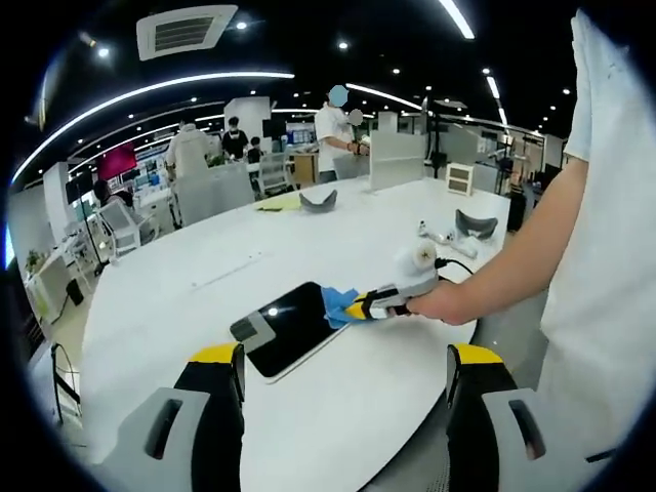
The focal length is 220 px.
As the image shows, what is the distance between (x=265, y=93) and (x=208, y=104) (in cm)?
162.5

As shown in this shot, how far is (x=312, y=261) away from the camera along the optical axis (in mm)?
608

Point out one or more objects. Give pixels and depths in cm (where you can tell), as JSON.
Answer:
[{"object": "white shirt", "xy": [605, 236]}, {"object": "white table", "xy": [308, 246], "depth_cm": 68.4}, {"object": "dark rectangular mirror", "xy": [292, 326]}, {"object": "blue cloth", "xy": [338, 304], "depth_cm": 41.5}]

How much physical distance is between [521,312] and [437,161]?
224.0 centimetres

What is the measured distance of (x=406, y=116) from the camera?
189.19 inches

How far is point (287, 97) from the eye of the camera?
4.861 m

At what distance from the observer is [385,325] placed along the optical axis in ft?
1.316

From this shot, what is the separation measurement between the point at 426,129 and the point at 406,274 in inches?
84.49

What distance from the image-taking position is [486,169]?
353.1 cm

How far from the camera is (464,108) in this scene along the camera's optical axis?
4.210m

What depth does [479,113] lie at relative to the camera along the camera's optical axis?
4.098 m

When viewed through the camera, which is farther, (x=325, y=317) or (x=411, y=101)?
(x=411, y=101)

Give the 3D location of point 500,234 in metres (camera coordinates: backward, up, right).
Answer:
(-0.742, 0.074, 0.678)

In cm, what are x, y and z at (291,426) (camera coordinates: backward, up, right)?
(-22.8, -24.7, -7.0)

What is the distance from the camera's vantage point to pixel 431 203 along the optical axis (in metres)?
1.076

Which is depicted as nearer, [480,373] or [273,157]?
[480,373]

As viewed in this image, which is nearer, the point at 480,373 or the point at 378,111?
the point at 480,373

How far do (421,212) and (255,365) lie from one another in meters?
0.894
